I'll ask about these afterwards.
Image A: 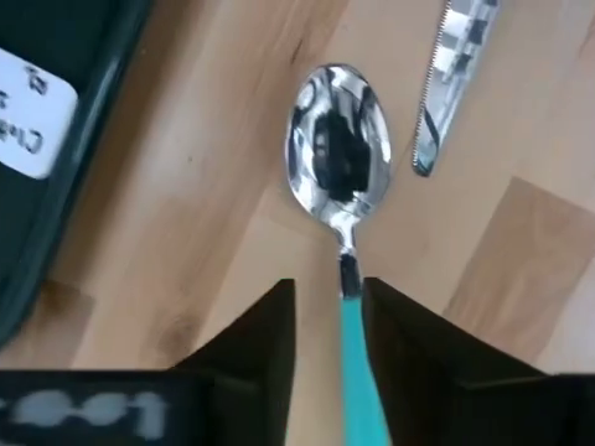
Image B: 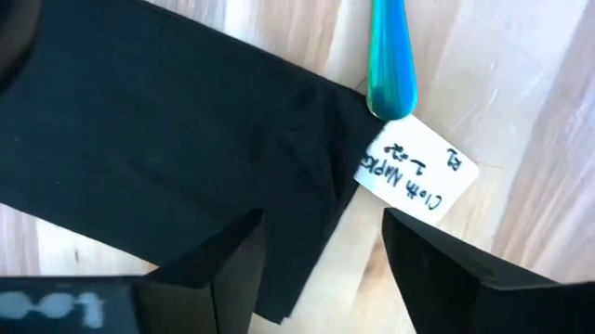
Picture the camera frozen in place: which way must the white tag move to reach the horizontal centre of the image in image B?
left

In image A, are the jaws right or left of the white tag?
right

